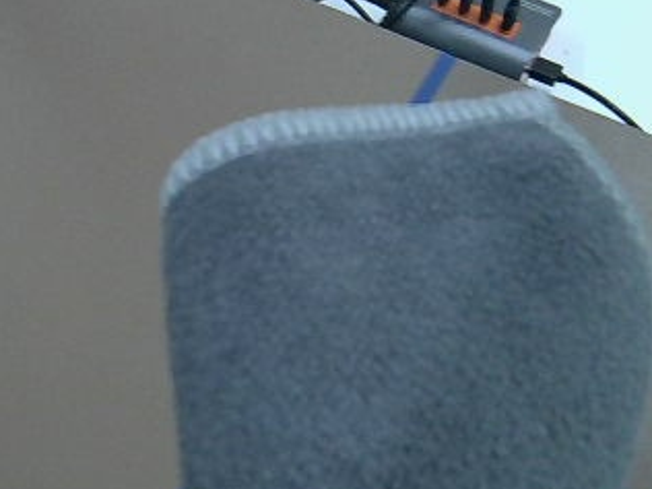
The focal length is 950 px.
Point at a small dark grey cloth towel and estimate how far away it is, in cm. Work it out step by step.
Location: (411, 285)
Endpoints: (179, 444), (624, 474)
Apparent size = √((624 − 179)² + (474 − 444)²) = 446 px
Physical size ≈ 6.9 cm
Distance = focal length × physical size / apparent size = 950 × 6.9 / 446 = 14.7 cm
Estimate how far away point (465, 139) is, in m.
0.169
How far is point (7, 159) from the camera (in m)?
0.563
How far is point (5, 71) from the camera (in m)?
0.582
